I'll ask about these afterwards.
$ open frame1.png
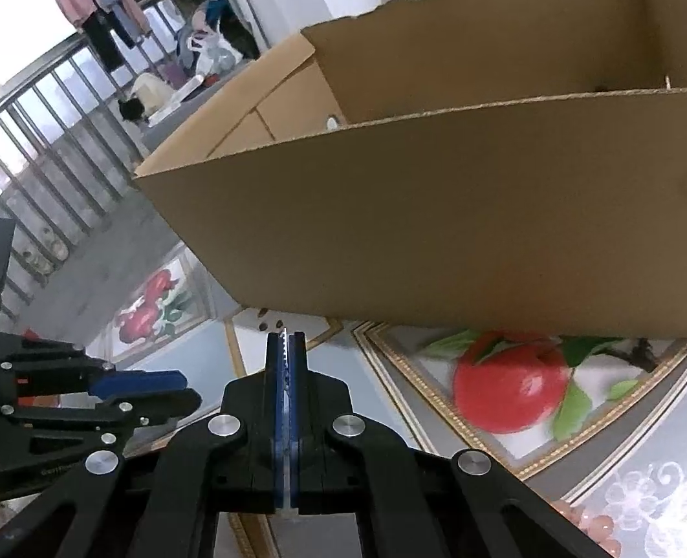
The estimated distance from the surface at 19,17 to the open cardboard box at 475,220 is 2.632 m.
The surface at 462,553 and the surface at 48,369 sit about 0.203 m from each other.
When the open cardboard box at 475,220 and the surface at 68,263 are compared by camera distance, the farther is the surface at 68,263.
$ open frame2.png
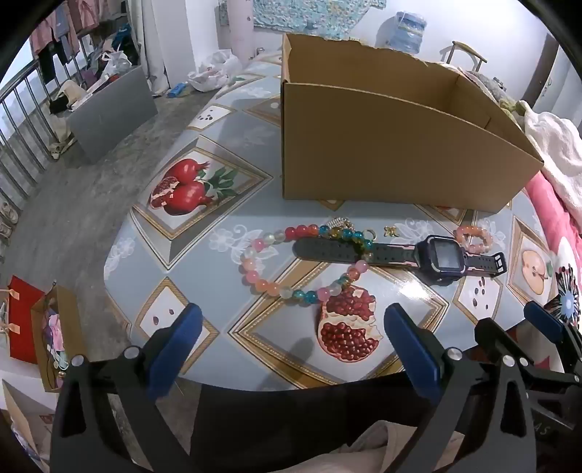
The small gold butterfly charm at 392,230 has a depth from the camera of 0.180 m.
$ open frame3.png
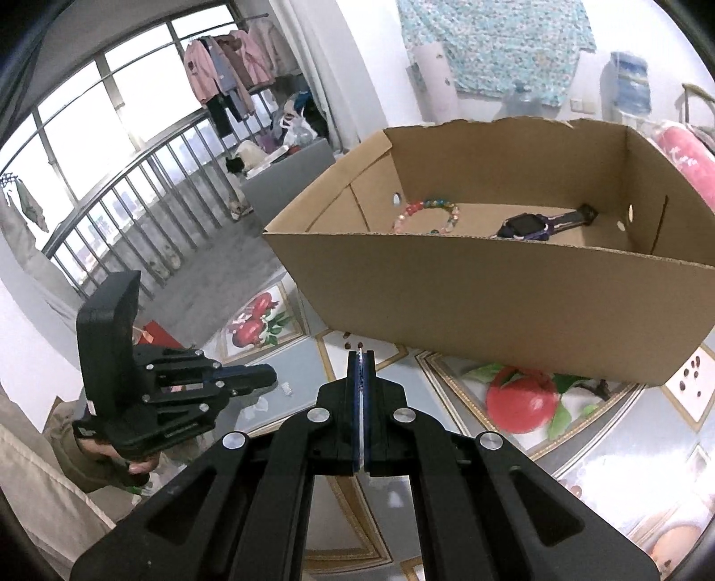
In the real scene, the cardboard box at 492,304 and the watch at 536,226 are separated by 0.145 m, point to point.
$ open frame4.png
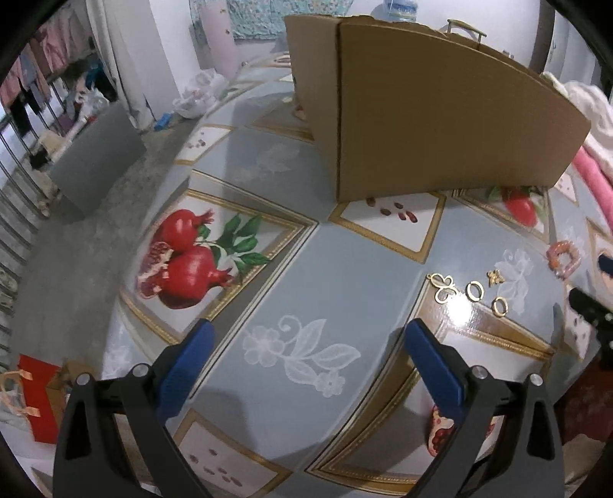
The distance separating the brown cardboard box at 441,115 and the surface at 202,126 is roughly 0.237 m.
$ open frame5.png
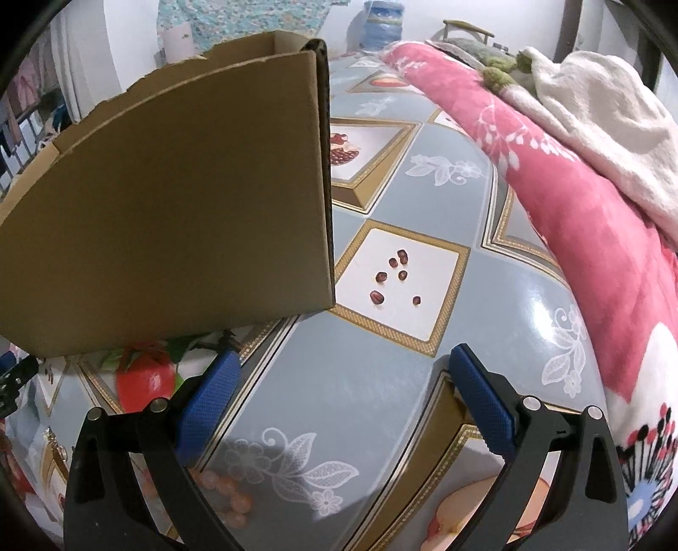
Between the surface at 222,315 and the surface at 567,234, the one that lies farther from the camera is the surface at 567,234.
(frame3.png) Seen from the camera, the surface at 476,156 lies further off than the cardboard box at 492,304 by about 0.128 m.
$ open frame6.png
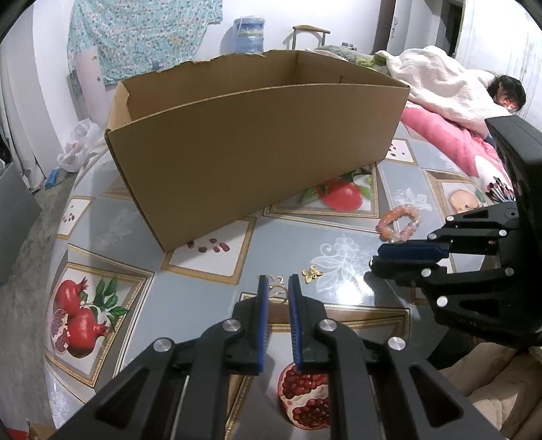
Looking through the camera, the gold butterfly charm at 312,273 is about 0.154 m away.
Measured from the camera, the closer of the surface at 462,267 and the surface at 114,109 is the surface at 114,109.
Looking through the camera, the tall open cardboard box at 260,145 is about 0.140 m away.
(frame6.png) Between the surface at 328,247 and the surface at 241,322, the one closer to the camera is the surface at 241,322.
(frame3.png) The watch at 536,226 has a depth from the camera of 0.207 m.
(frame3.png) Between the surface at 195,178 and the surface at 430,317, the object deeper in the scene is the surface at 195,178.
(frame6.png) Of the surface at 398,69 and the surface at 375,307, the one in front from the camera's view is the surface at 375,307.
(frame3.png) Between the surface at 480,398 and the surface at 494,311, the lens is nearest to the surface at 494,311.
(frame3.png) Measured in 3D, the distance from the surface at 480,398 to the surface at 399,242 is 0.111 m.
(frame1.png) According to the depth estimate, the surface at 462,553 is 0.055 m from the camera.
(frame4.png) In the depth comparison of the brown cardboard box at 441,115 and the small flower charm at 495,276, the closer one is the brown cardboard box.
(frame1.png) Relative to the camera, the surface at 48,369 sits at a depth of 0.161 m.
